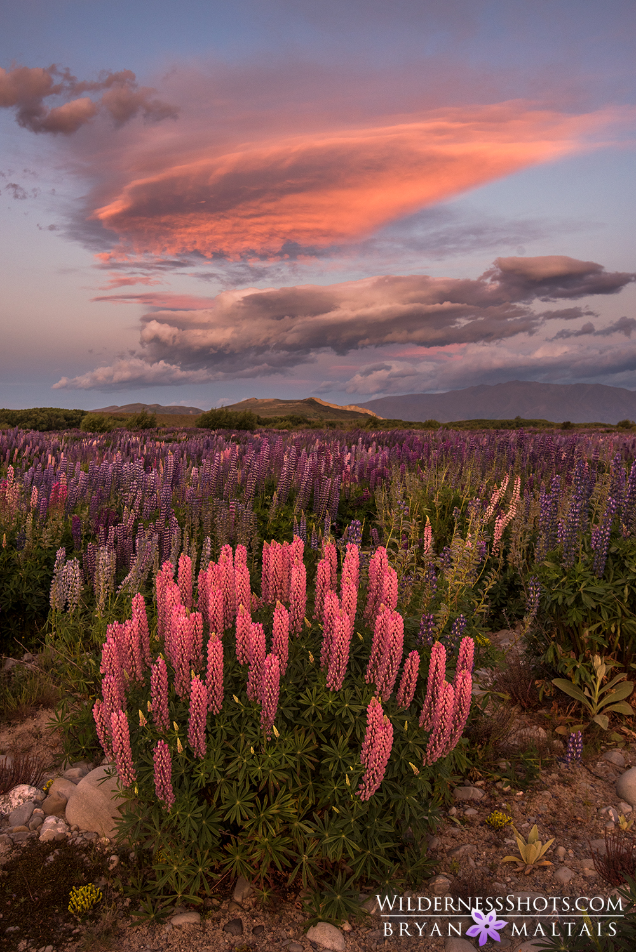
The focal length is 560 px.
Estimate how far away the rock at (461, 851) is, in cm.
377.0
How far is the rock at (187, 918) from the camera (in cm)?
321.7
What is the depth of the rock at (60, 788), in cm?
430.1
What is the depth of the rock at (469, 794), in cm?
439.5
